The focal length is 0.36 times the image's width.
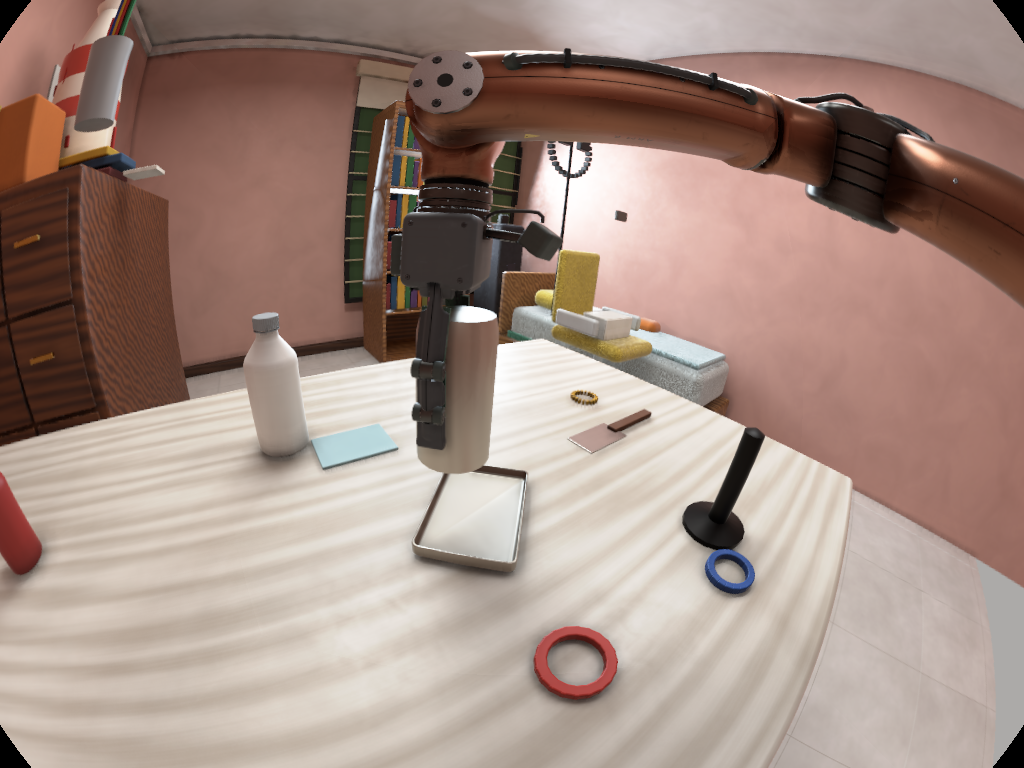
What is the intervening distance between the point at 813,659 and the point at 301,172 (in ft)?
12.289

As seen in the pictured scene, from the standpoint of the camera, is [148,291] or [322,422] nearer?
[322,422]

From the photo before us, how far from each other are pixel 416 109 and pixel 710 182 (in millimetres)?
2891

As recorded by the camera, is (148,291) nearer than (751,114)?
No

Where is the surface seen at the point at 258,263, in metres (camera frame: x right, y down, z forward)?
(-2.163, -1.028, 2.536)

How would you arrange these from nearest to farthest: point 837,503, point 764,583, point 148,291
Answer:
point 764,583
point 837,503
point 148,291

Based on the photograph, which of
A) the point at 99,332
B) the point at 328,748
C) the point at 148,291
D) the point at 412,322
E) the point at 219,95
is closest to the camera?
the point at 328,748

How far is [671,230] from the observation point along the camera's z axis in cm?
259.0

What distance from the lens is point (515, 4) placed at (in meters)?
1.655

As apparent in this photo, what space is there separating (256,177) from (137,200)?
1.800 meters

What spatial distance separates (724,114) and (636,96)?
6.5cm

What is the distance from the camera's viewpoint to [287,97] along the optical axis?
205.9 cm

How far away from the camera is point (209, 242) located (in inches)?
85.65

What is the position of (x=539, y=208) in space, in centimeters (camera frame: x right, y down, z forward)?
(29.3, -186.8, 364.1)

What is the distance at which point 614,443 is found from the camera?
2.163 ft

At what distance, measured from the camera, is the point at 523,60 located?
0.159 m

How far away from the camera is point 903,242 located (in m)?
1.235

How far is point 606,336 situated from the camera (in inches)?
81.42

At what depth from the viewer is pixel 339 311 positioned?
3.198 meters

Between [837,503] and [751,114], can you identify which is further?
[837,503]

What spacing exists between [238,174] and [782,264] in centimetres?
419.0

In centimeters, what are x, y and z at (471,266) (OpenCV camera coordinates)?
(-3.0, -8.8, 26.7)

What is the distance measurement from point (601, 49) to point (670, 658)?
3732mm
